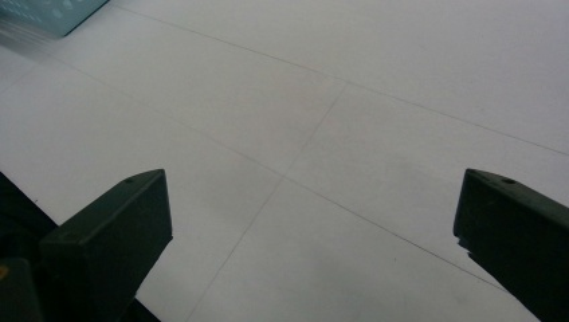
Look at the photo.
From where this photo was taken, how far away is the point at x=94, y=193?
That's 0.213m.

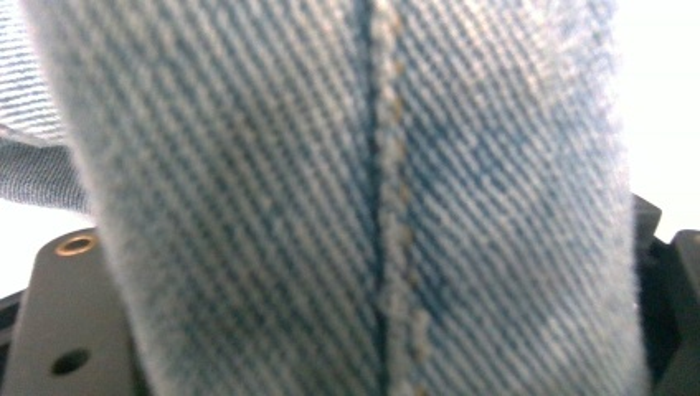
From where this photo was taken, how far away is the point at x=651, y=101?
That's 0.181m.

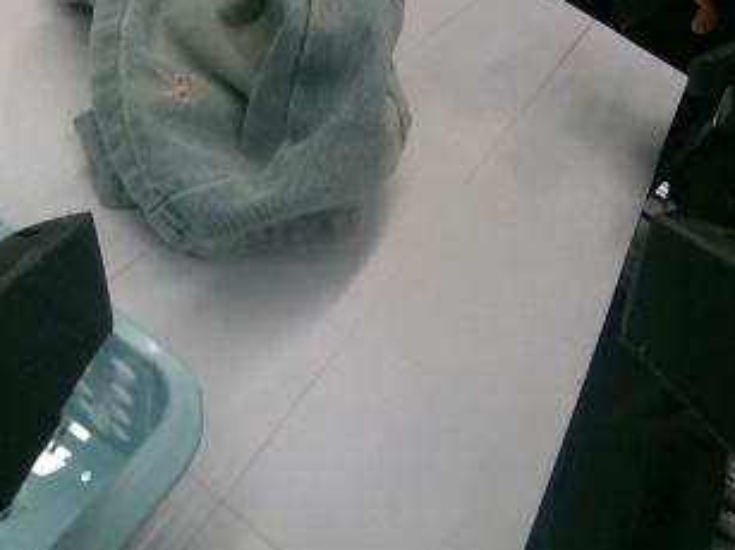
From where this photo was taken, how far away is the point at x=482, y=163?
That's 0.343m.

